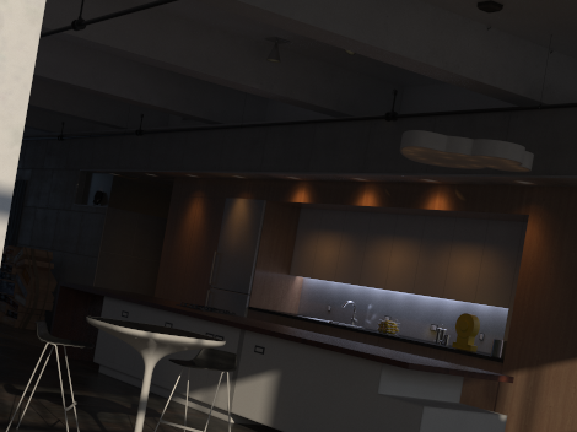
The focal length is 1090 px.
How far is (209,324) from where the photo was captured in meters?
10.8

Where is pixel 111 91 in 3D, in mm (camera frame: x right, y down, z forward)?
(-2319, -1621, 14173)

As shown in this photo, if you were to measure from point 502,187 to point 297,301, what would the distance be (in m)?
4.38

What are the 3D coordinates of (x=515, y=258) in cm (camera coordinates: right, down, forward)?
(231, 44, 1130)

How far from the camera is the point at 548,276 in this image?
10186 millimetres

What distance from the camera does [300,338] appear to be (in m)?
9.35

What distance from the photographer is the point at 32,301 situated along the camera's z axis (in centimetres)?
1705

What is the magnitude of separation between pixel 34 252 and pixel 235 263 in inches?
179

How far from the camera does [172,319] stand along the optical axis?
449 inches

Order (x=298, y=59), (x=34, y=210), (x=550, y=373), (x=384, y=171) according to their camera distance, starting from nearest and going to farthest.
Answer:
(x=550, y=373) < (x=384, y=171) < (x=298, y=59) < (x=34, y=210)

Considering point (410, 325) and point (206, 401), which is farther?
point (410, 325)

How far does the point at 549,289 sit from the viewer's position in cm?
1015

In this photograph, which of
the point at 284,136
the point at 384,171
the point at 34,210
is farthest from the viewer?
the point at 34,210

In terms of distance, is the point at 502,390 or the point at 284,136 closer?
the point at 502,390

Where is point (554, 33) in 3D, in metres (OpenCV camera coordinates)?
(2.33, -1.59, 9.86)

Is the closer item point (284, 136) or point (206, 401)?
point (206, 401)

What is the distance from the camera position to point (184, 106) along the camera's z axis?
14.8 metres

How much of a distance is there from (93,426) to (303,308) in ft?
20.1

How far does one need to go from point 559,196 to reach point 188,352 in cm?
392

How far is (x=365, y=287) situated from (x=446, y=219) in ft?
5.66

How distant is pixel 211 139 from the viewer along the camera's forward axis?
48.0 ft

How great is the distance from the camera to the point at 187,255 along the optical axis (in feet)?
51.1

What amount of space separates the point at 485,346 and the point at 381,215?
7.31ft
